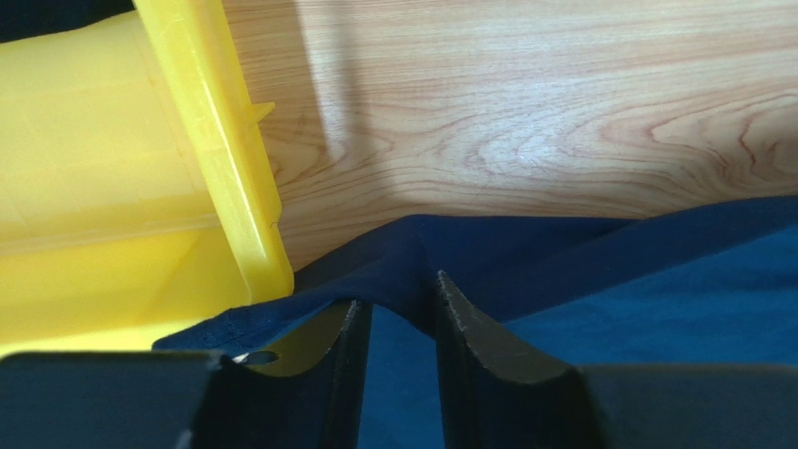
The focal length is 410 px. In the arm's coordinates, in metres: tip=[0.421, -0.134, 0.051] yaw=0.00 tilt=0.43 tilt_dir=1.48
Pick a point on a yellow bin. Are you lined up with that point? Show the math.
Yellow bin: pixel (112, 187)
Spot straight below the gripper: (402, 279)
Offset right in the image: about -0.122 m
Offset up in the image: about 0.023 m
Image right, in the arm's axes = (cos(yaw), sin(yaw)) = (cos(0.00), sin(0.00)) = (1.000, 0.000)
Image up, in the arm's axes = (-sin(yaw), cos(yaw)) = (0.000, 1.000)
Move = offset right * image right + offset up * image up = -0.122 * (1.000, 0.000) + 0.023 * (0.000, 1.000) = (-0.122, 0.023) m
Target = tip + move = (0.421, -0.134) + (-0.122, 0.023) = (0.299, -0.111) m
Distance to move = sqrt((-0.122)^2 + 0.023^2) = 0.124 m
Lined up (within 0.02 m)? 0.124 >= 0.02, so no
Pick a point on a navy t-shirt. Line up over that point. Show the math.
Navy t-shirt: pixel (656, 308)
Spot straight below the gripper: (402, 279)
Offset right in the image: about 0.130 m
Offset up in the image: about -0.043 m
Image right, in the arm's axes = (cos(yaw), sin(yaw)) = (cos(0.00), sin(0.00)) = (1.000, 0.000)
Image up, in the arm's axes = (-sin(yaw), cos(yaw)) = (0.000, 1.000)
Move = offset right * image right + offset up * image up = 0.130 * (1.000, 0.000) + (-0.043) * (0.000, 1.000) = (0.130, -0.043) m
Target = tip + move = (0.421, -0.134) + (0.130, -0.043) = (0.551, -0.177) m
Distance to move = sqrt(0.130^2 + (-0.043)^2) = 0.137 m
Lined up already (within 0.02 m)? 0.137 >= 0.02, so no
